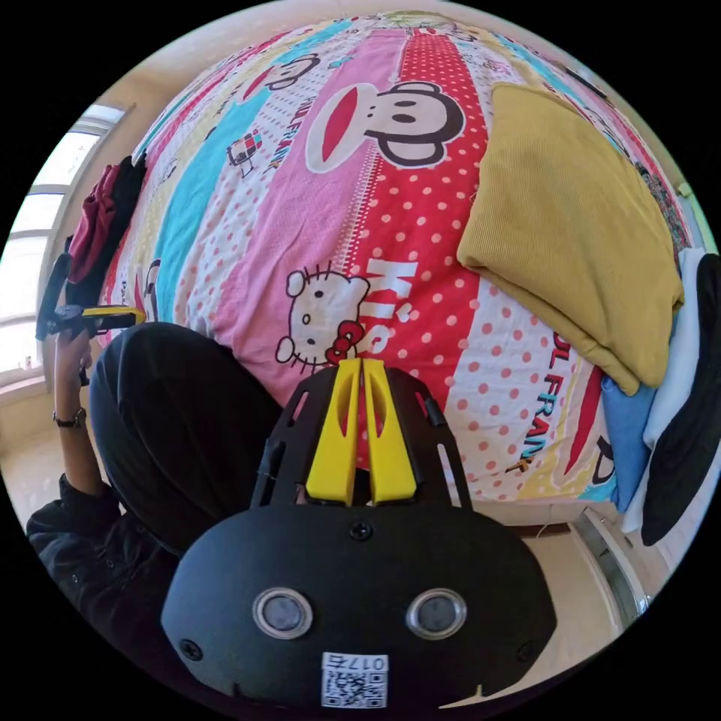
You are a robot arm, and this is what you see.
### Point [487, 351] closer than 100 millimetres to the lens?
no

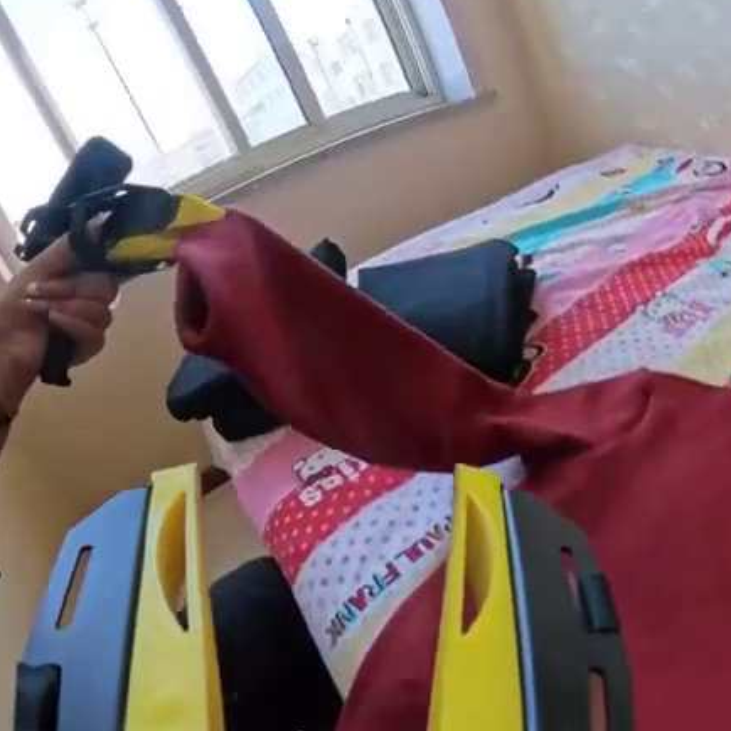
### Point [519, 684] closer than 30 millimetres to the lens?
no

